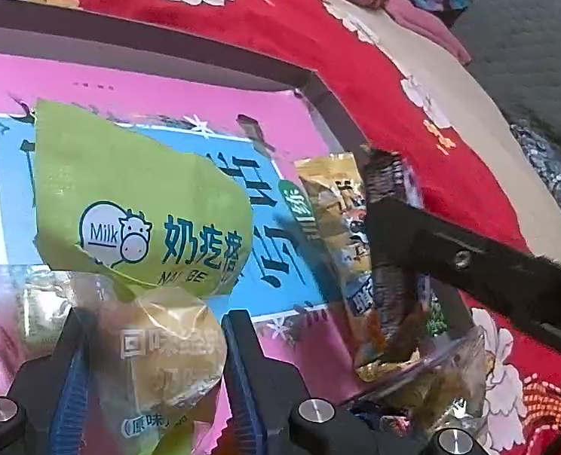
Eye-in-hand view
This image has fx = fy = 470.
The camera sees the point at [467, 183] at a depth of 47 centimeters.
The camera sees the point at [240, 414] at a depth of 9 centimeters.
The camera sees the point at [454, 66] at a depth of 126 centimeters.
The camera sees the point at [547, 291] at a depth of 10 centimeters.
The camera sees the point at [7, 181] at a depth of 16 centimeters.
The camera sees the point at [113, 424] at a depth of 10 centimeters.
